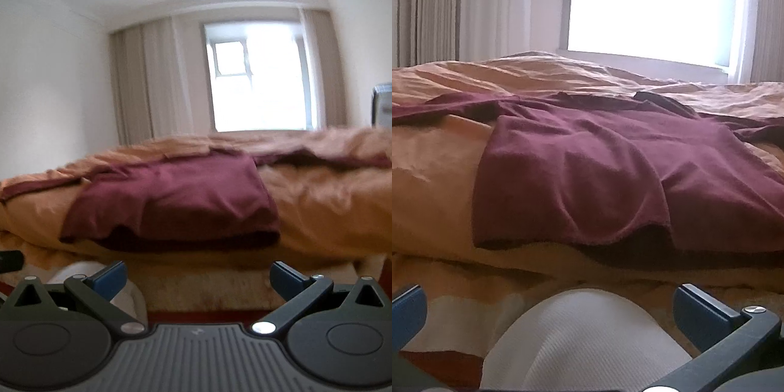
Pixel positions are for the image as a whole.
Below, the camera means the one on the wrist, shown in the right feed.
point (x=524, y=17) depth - 2768 millimetres
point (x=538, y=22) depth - 2875 millimetres
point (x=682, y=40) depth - 3306 millimetres
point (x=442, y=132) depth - 437 millimetres
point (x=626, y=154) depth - 421 millimetres
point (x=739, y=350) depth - 78 millimetres
